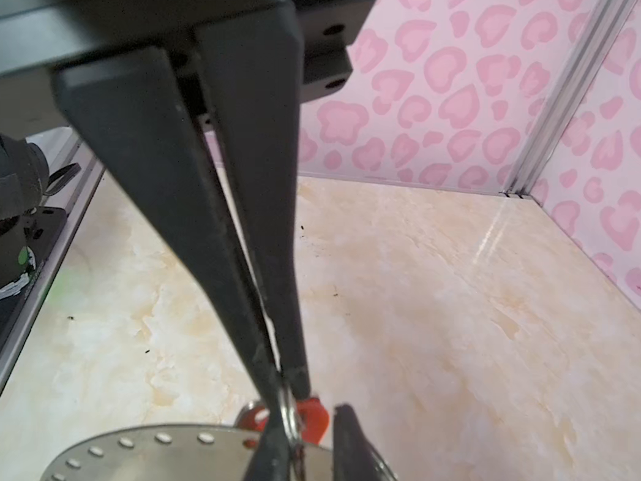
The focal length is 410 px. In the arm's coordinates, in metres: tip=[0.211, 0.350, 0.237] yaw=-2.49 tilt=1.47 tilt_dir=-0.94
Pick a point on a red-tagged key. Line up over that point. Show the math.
Red-tagged key: pixel (314, 416)
Going straight down, the gripper lands: below the picture
Error right in the picture ≈ 0.003 m
Error up in the picture ≈ 0.006 m
Picture right, in the arm's axes = (cos(yaw), sin(yaw)) = (cos(-2.49), sin(-2.49)) = (-0.795, -0.606)
Picture up, in the arm's axes = (-sin(yaw), cos(yaw)) = (0.606, -0.795)
Move = error right · picture right + error up · picture up = 0.003 · (-0.795, -0.606) + 0.006 · (0.606, -0.795) = (0.001, -0.007) m
Target = tip + move = (0.211, 0.350) + (0.001, -0.007) = (0.212, 0.343) m
Distance to move = √(0.001² + (-0.007)²) = 0.007 m
Lined up to begin with (within 0.02 m)? 0.007 < 0.02, so yes
